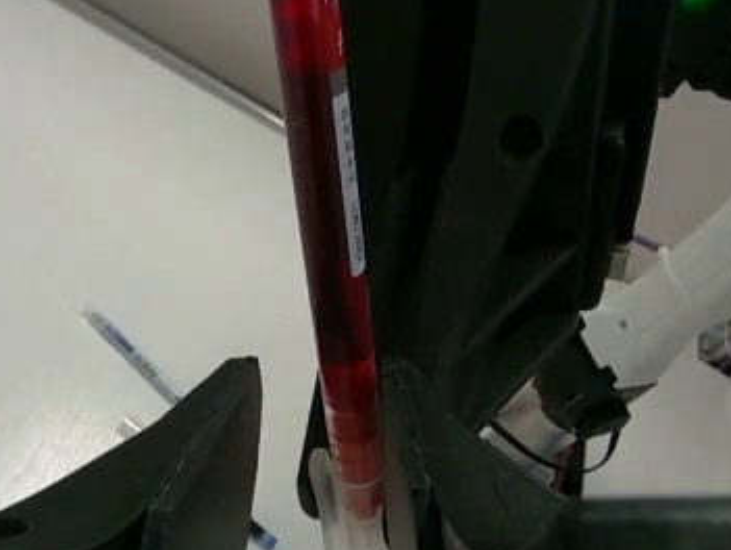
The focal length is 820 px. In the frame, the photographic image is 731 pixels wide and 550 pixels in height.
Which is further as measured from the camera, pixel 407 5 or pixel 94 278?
pixel 94 278

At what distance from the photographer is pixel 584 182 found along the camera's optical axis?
170 millimetres

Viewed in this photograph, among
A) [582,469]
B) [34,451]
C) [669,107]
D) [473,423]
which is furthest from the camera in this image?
[669,107]

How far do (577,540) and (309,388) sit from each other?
65.6 cm

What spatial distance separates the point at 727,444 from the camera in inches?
34.77

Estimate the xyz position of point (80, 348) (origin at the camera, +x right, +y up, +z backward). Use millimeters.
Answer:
(-213, -55, -605)

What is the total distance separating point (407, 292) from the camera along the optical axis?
16.9cm

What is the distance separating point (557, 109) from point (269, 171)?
68.7cm

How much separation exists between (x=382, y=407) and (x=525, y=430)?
568 mm

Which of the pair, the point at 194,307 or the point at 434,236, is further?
the point at 194,307

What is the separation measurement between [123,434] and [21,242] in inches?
7.02

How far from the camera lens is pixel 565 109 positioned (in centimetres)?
15.3

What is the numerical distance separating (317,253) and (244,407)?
1.02 inches

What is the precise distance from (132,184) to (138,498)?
2.218 ft

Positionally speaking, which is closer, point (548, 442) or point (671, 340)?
point (671, 340)

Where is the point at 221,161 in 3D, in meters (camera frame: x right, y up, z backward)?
(-0.141, 0.111, -0.795)

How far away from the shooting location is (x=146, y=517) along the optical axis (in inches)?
3.04

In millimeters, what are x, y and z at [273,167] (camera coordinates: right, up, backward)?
(-93, 108, -823)

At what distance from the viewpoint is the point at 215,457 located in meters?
0.099

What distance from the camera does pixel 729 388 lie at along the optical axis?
0.949m

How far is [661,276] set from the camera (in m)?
0.572

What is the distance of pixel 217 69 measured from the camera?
0.934m

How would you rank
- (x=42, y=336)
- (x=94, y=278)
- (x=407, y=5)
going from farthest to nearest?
(x=94, y=278), (x=42, y=336), (x=407, y=5)
